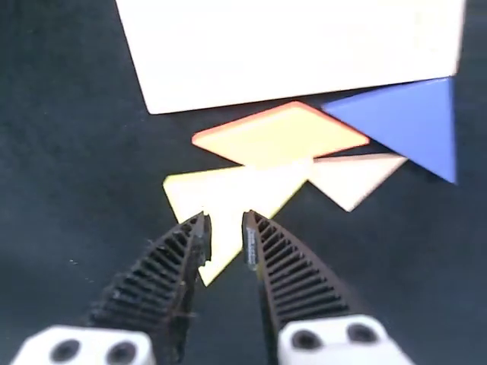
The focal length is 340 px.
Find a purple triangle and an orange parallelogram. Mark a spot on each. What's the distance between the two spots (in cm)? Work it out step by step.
Purple triangle: pixel (410, 122), depth: about 15.1 cm
Orange parallelogram: pixel (281, 138), depth: about 15.7 cm
Difference across the image: about 5.6 cm
Depth difference = 15.7 - 15.1 = 0.6 cm
Total distance = sqrt(difference across the image^2 + depth difference^2) = sqrt(5.6^2 + 0.6^2) = 5.6 cm
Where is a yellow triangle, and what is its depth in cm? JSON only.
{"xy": [236, 195], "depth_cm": 17.4}
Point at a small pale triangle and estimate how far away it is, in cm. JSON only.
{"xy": [353, 174], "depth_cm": 16.6}
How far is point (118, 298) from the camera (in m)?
0.09
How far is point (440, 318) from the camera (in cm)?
21.8
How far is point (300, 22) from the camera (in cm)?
13.7
